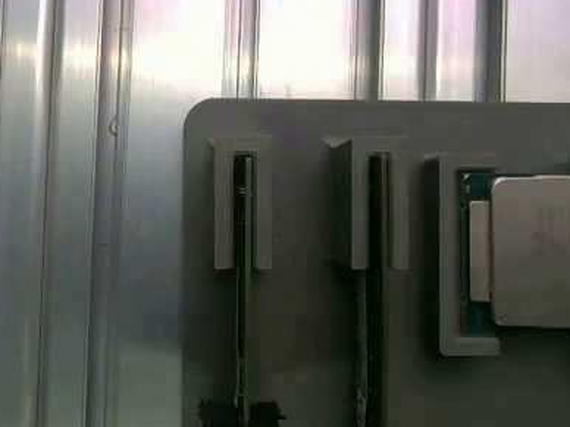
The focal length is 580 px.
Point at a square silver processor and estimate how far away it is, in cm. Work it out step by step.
Position in the image: (557, 278)
Opposite edges: (556, 176), (556, 327)
Size in the image = 327 - 176 = 151 px
Actual size ≈ 4.3 cm
Distance = focal length · actual size / size in the image = 580 · 4.3 / 151 = 16.5 cm
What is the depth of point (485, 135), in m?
0.178
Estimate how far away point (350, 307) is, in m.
0.174
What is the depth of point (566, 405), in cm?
17.5
